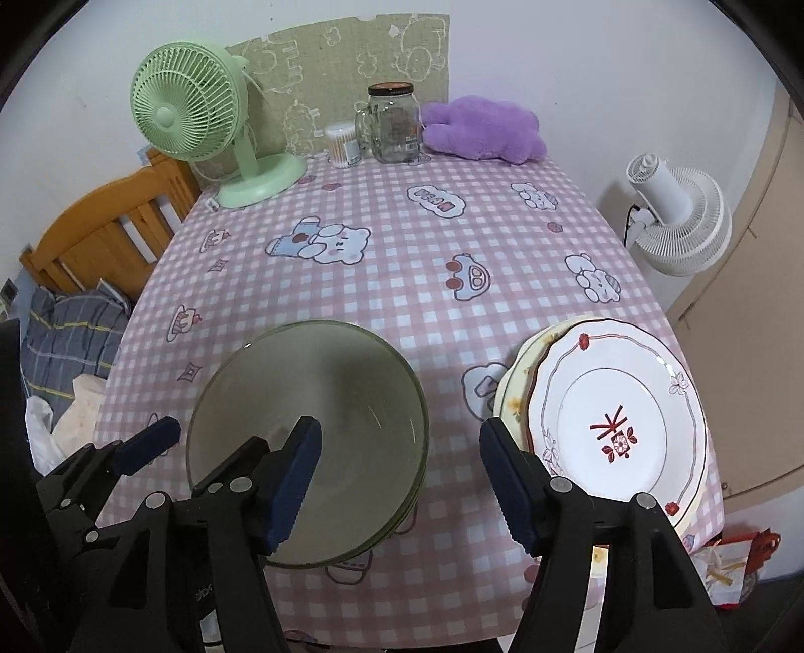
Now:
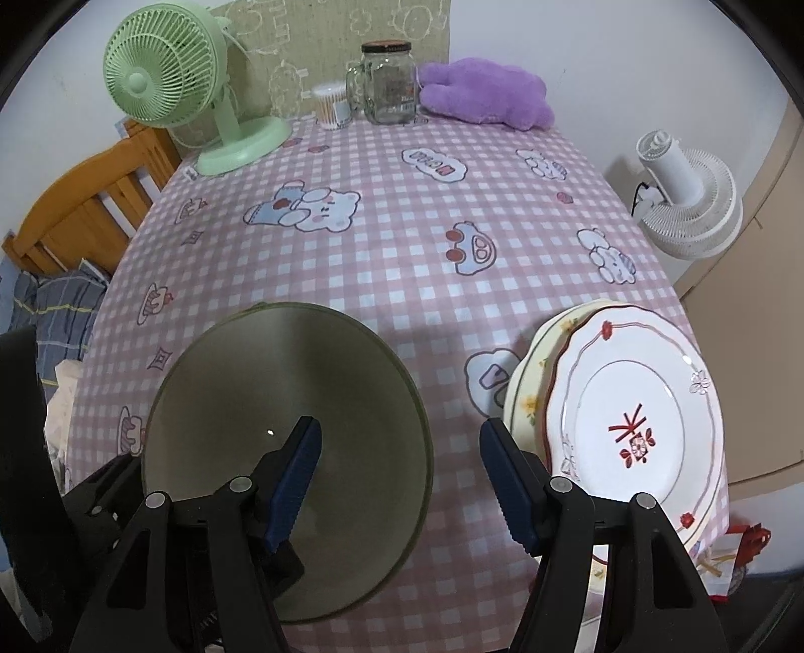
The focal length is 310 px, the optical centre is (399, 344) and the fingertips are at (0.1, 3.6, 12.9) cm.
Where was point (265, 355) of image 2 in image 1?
[294, 368]
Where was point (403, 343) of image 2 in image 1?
[409, 360]
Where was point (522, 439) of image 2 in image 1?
[515, 437]
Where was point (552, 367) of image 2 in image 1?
[533, 373]
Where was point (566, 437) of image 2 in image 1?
[547, 431]
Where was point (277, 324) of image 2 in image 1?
[305, 340]
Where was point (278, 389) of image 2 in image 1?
[305, 397]
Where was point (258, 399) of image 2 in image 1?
[288, 406]
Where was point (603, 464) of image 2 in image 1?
[585, 458]
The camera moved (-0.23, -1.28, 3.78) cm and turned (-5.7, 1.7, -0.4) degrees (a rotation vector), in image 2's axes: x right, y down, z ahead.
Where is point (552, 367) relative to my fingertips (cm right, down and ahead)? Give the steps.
Match in image 1: (533, 373)
Lens distortion: too large to triangulate
Estimated depth ≈ 16.0 cm
Right of the camera ≈ 8.7 cm
Down from the camera ≈ 1.3 cm
Offset = (right, down, depth) − fingertips = (8.7, 1.3, 16.0) − (0.1, 3.6, 12.9) = (8.6, -2.3, 3.1) cm
Would the fingertips close on that exact spot? no
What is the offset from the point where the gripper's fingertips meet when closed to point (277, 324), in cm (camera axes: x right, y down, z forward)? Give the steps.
Match in image 1: (305, 340)
Lens distortion: too large to triangulate
Estimated depth ≈ 13.0 cm
Right of the camera ≈ -5.4 cm
Down from the camera ≈ -0.9 cm
Offset = (right, down, depth) − fingertips = (-5.4, -0.9, 13.0) − (0.1, 3.6, 12.9) = (-5.5, -4.5, 0.1) cm
Would the fingertips close on that exact spot? no
